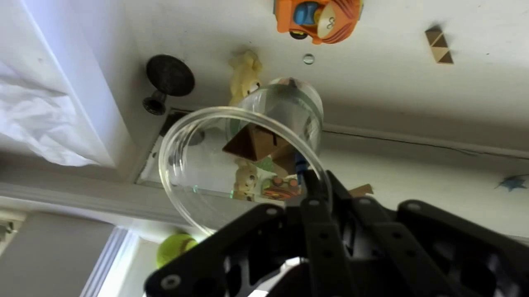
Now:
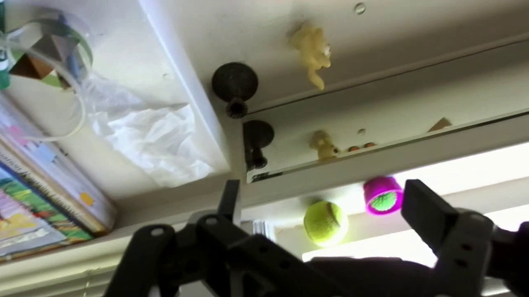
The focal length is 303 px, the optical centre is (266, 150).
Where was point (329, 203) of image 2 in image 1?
[187, 241]
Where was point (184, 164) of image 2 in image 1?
[56, 148]
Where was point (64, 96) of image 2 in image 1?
out of view
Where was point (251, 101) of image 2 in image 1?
[182, 100]
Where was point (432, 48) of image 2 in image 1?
[367, 121]
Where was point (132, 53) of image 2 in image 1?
[3, 26]
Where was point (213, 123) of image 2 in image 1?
[105, 118]
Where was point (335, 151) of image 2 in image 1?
[251, 177]
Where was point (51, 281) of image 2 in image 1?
out of view
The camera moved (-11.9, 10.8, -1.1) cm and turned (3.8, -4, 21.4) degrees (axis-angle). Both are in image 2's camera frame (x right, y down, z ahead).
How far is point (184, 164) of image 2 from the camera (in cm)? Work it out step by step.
Match in image 1: (56, 148)
Lens distortion: small
With the camera's turn undone = (56, 148) rotated by (-3.8, 4, -21.4) degrees = (100, 238)
Shift in x = 100 − 184 = -84 px
Pixels from centre = 100 − 266 = -166 px
Depth = (focal length × move right − pixels from centre × move ahead) / shift = (303 × (-11.9) − (-166) × (-1.1)) / (-84) = (-3605.7 − 182.6) / (-84) = -3788.3 / (-84) = 45.1 cm
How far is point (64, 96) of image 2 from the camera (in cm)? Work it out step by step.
Match in image 1: out of view, so can't triangulate
Estimated depth ≈ 38.1 cm
